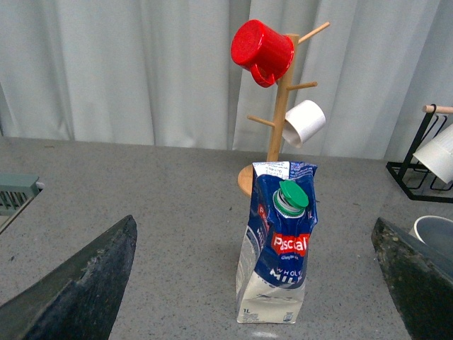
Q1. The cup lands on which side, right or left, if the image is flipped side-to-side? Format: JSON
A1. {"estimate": "left"}

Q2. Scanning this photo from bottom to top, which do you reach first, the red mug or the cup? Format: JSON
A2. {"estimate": "the cup"}

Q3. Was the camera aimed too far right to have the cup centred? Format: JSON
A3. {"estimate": "no"}

